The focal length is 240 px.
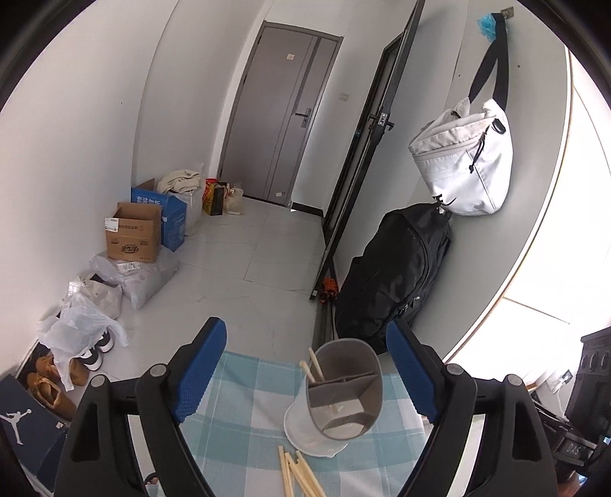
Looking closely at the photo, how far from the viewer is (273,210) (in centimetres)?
231.2

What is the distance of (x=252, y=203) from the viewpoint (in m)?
2.306

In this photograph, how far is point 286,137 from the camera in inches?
84.78

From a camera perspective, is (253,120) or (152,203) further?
(253,120)

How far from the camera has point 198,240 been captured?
144.9cm

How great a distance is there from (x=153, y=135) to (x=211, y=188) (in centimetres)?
73.8

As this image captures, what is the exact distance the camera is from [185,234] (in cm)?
142.8

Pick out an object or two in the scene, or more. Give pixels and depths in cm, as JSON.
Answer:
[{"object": "checked tablecloth", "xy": [244, 398], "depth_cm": 33.4}, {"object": "utensil holder", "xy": [346, 390], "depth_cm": 27.2}]

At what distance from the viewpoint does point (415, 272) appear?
485mm

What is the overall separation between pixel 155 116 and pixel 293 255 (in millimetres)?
1307

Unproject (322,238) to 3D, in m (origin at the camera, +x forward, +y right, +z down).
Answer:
(2.062, 0.157, -0.201)

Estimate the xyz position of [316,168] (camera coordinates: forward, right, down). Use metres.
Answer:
(2.317, 0.123, -0.959)

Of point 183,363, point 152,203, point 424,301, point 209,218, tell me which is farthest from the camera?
point 209,218

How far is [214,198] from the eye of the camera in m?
1.751

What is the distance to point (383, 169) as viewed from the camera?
1.071 meters

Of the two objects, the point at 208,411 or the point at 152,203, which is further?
the point at 152,203

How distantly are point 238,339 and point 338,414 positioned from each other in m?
0.741

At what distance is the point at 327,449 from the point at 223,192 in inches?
74.15
